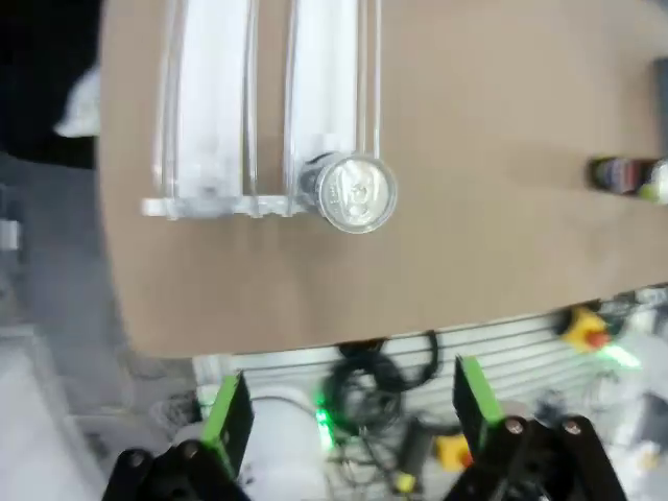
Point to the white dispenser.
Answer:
(209, 105)

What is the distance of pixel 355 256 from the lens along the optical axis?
415 mm

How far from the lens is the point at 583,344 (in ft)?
2.090

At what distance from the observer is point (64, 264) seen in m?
1.156

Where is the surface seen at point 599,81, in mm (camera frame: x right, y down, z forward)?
(393, -287, 430)

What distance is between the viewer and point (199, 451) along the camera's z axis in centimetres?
9.6

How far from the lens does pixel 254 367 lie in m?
0.568

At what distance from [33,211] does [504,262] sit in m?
1.518

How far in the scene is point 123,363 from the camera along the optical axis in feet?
4.252

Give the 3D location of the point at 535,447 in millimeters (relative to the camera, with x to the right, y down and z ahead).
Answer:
(55, 51, 90)

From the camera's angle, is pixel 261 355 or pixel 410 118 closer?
pixel 410 118

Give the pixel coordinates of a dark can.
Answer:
(356,192)

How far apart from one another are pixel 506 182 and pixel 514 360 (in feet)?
1.328

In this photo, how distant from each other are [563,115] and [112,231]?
0.581 metres

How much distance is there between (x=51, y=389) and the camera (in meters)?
1.230

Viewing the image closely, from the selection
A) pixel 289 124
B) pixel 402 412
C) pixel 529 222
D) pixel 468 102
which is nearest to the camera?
pixel 289 124

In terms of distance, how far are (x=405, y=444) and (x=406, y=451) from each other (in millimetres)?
18

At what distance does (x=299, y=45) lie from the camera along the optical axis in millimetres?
339

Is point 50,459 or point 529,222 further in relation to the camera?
point 50,459
